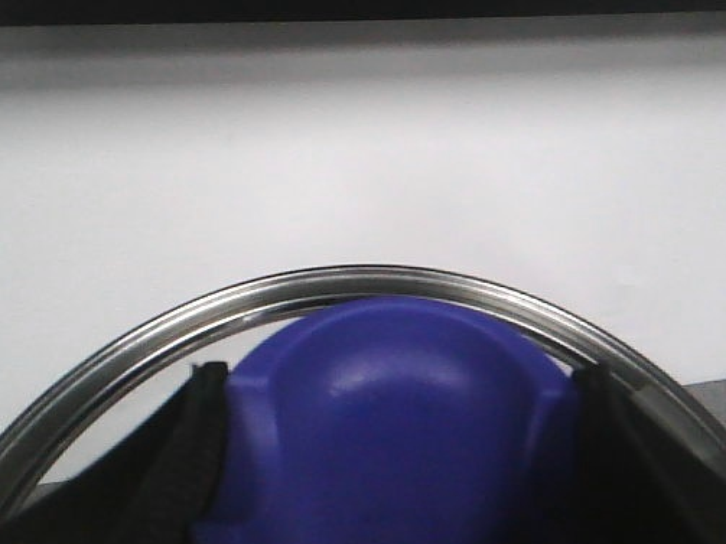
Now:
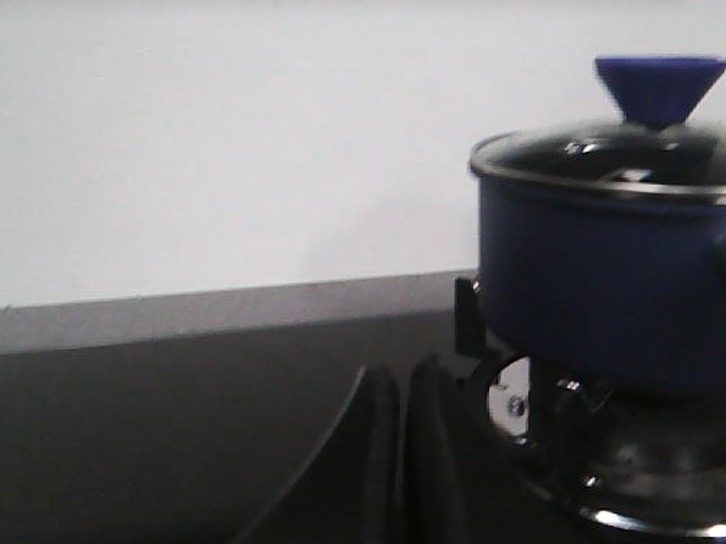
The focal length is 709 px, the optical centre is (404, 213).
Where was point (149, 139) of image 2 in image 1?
[68, 315]
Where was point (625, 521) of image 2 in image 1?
out of view
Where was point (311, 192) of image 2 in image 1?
hidden
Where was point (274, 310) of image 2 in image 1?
hidden
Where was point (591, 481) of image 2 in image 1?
out of view
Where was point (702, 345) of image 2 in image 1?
out of view
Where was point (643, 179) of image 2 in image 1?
out of view
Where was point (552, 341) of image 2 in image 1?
out of view
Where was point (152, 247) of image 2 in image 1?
hidden
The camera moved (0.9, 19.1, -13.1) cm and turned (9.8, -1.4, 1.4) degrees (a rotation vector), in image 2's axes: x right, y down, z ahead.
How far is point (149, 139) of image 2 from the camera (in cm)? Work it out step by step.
Same point in image 1: (68, 315)
Lens distortion: small
With the camera's turn undone = (68, 315) rotated by (-9.8, 1.4, -1.4) degrees = (80, 450)
Disparity in y = 450 - 139 = 311 px
Pixels from centre = 450 - 213 = 237 px
Depth = (focal length × move down - pixels from centre × move ahead) / disparity = (709 × 19.1 - 237 × (-13.1)) / 311 = (13541.9 - (-3104.7)) / 311 = 16646.6 / 311 = 53.5 cm
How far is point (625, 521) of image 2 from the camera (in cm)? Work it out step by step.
Same point in image 1: out of view, so can't triangulate
Depth ≈ 30.4 cm
